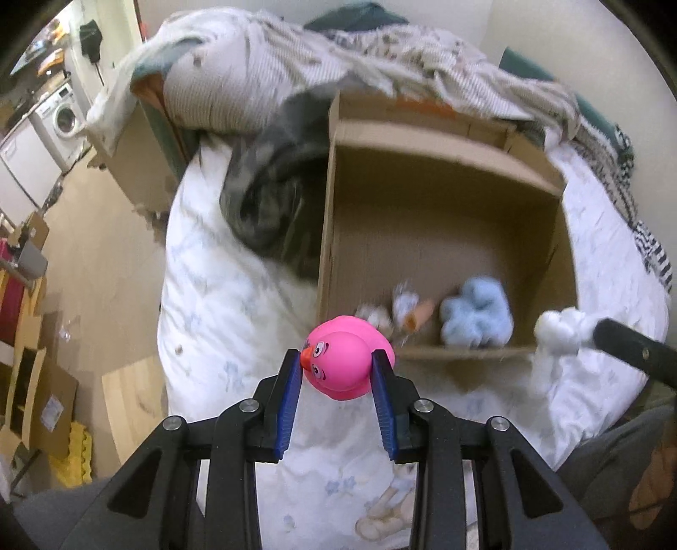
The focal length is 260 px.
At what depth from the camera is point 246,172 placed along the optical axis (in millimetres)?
273

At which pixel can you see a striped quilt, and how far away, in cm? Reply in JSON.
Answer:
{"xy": [262, 72], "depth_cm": 33.6}

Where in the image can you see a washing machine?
(64, 119)

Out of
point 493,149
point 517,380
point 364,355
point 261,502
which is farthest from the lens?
point 493,149

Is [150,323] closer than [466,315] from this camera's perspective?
No

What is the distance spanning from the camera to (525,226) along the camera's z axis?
29.2 centimetres

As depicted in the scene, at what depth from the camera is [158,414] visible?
0.49 metres

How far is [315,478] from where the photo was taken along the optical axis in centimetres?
20.6

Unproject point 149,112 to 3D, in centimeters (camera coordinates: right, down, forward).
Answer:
(-34.3, -32.5, 30.5)

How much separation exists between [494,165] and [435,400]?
0.26 m

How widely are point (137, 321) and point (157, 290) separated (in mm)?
146

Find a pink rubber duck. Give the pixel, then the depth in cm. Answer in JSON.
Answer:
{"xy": [347, 364], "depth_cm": 10.6}

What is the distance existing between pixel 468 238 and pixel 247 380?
0.32m

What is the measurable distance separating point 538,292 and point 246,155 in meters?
0.42

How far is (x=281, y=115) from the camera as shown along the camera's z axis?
30.8 centimetres

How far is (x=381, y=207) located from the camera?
0.31 meters

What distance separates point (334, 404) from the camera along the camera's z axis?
0.24 metres

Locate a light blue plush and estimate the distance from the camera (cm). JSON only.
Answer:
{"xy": [476, 317], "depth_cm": 22.7}

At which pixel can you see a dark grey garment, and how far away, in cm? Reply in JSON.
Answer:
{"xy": [275, 191], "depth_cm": 29.2}

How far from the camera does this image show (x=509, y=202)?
26.0cm

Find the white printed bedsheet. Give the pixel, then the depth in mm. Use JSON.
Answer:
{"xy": [220, 296], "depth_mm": 286}

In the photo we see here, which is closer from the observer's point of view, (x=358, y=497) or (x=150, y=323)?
(x=358, y=497)

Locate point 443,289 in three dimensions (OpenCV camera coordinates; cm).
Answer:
(12.9, 0.1, 29.2)
